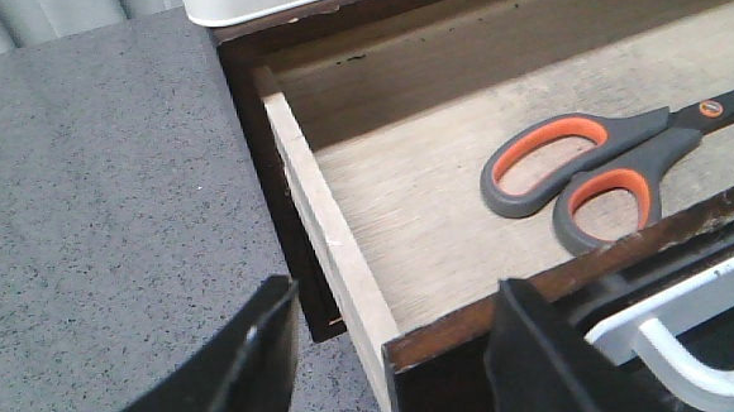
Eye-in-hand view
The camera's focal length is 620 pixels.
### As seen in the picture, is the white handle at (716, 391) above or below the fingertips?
The white handle at (716, 391) appears below the fingertips in the picture.

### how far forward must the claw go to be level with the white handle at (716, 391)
1.6 in more.

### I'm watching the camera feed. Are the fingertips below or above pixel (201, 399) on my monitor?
In the shot, the fingertips are above pixel (201, 399).

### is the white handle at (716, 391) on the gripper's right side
yes

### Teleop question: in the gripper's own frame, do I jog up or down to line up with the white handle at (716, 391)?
Move down.

